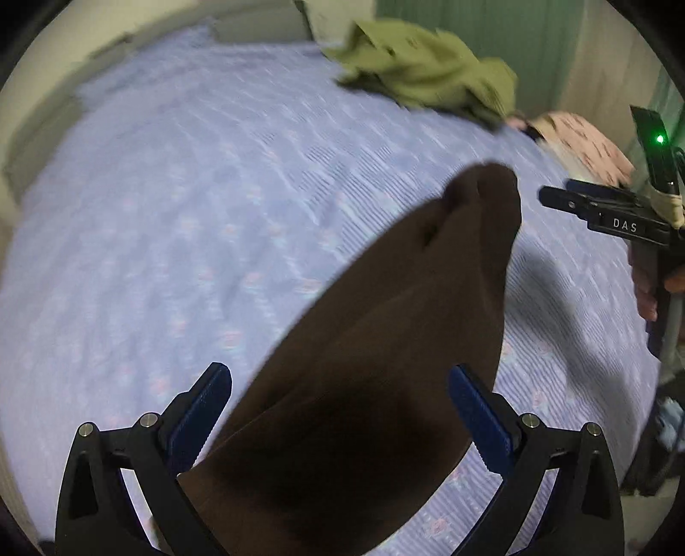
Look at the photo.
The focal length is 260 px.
How far is point (401, 478) from the lilac flowered bed sheet located at (193, 214) (inches)? 15 inches
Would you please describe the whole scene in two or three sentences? A brown piece of fabric lies on a bed covered with a pale lilac-blue sheet that has a small floral pattern. A crumpled green cloth sits at the far side of the bed, with a pink patterned item near it and green curtains behind. At the right, a hand holds a black device labelled "DAS" with a green light, and two dark gripper jaws with blue pads appear at the bottom.
Out of point (401, 478) and the lilac flowered bed sheet located at (193, 214), which is closer in? point (401, 478)
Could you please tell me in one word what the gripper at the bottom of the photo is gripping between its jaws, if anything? Nothing
